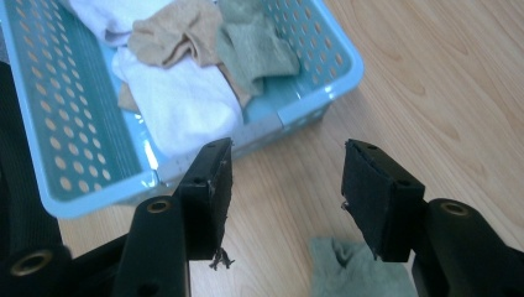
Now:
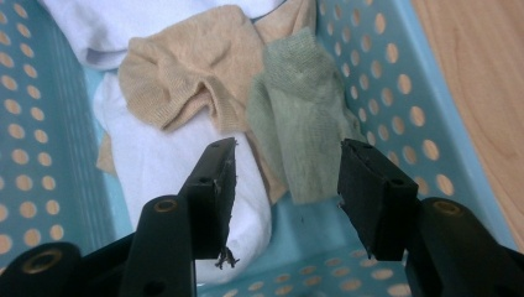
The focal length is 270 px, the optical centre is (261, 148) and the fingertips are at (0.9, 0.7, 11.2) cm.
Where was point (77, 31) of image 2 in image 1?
[97, 21]
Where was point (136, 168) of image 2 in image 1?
[147, 92]
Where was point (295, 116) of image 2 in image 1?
[243, 34]
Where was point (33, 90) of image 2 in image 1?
[71, 61]
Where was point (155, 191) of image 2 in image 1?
[161, 102]
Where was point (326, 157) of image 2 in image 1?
[265, 52]
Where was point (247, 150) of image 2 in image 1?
[220, 75]
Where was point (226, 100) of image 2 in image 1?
[202, 46]
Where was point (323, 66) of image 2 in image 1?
[253, 1]
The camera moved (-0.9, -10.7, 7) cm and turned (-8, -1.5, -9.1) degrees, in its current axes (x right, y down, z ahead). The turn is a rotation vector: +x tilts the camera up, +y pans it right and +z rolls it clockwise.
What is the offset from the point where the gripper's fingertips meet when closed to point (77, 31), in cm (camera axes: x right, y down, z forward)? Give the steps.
Same point in image 1: (97, 21)
Lens distortion: small
With the camera's turn undone = (97, 21) rotated by (8, 1.5, 9.1) degrees = (119, -53)
Parallax in y = -53 - 31 = -84 px
Pixels from centre = -53 - 148 = -201 px
Depth = (focal length × move down - pixels from centre × move ahead) / parallax = (270 × (-10.7) - (-201) × 7) / (-84) = (-2889 - (-1407)) / (-84) = -1482 / (-84) = 17.6 cm
Right of the camera ≈ -12.2 cm
Down from the camera ≈ -7.7 cm
Offset = (right, down, depth) - fingertips = (-12.2, -7.7, 17.6) - (0.9, 0.7, 11.2) = (-13.1, -8.4, 6.4) cm
Between the fingers? no
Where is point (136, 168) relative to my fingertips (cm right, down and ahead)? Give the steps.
Same point in image 1: (147, 92)
Lens distortion: small
With the camera's turn undone = (147, 92) rotated by (8, 1.5, 9.1) degrees = (164, 34)
Parallax in y = 34 - 168 = -134 px
Pixels from centre = 34 - 148 = -114 px
Depth = (focal length × move down - pixels from centre × move ahead) / parallax = (270 × (-10.7) - (-114) × 7) / (-134) = (-2889 - (-798)) / (-134) = -2091 / (-134) = 15.6 cm
Right of the camera = (x - centre x) × depth / focal length = (136 - 261) × 15.6 / 270 = -7.2 cm
Down from the camera = (y - centre y) × depth / focal length = (168 - 148) × 15.6 / 270 = 1.2 cm
Offset = (right, down, depth) - fingertips = (-7.2, 1.2, 15.6) - (0.9, 0.7, 11.2) = (-8.1, 0.5, 4.4) cm
Between the fingers? no
